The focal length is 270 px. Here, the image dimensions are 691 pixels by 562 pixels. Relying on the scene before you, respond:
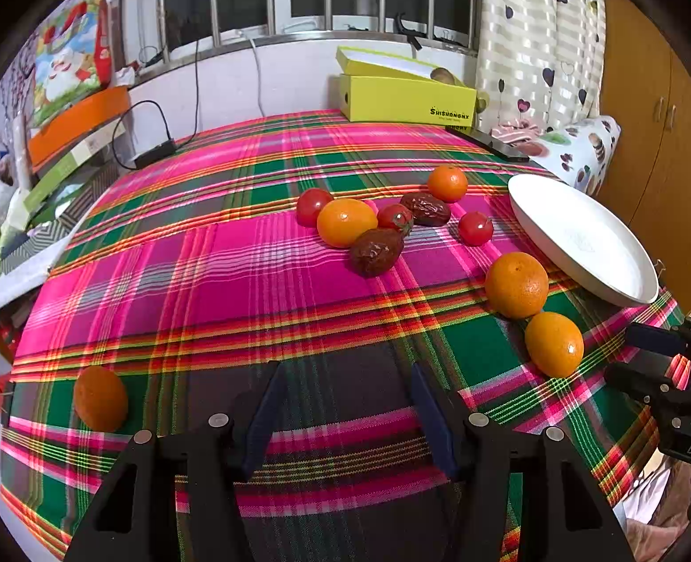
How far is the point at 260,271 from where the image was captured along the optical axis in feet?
0.566

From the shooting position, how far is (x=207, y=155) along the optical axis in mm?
366

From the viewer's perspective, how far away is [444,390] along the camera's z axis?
0.294ft

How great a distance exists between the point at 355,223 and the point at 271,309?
73mm

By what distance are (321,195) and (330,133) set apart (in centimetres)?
26.1

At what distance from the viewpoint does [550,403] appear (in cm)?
10.2

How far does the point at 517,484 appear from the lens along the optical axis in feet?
0.251

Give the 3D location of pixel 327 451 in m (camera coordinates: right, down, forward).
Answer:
(-0.008, 0.071, 0.097)

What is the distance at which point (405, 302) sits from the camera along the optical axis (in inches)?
6.04

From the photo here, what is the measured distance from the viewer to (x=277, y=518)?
75mm

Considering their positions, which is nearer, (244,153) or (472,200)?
(472,200)

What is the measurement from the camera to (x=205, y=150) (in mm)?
390

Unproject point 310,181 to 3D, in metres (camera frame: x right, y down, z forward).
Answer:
(-0.035, -0.101, 0.262)

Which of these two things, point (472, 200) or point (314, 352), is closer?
point (314, 352)

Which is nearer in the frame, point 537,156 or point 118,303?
point 118,303

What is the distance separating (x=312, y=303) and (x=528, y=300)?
122 millimetres

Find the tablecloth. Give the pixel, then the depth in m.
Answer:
(192, 282), 0.168 m

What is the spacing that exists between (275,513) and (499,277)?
6.21 inches
